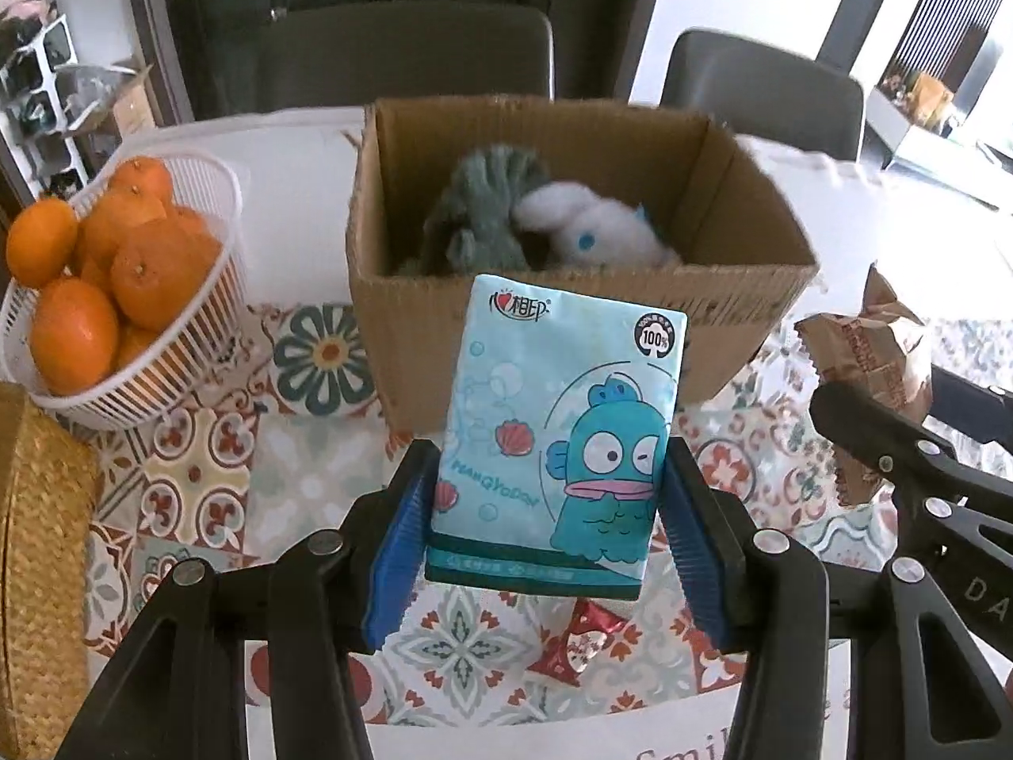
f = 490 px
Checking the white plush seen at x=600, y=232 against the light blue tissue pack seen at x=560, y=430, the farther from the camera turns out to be the white plush.
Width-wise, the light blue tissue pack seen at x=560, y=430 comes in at 2.0 inches.
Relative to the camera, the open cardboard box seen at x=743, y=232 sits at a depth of 11.6 inches.
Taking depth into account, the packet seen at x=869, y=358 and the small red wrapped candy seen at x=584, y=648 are 8.2 inches apart.
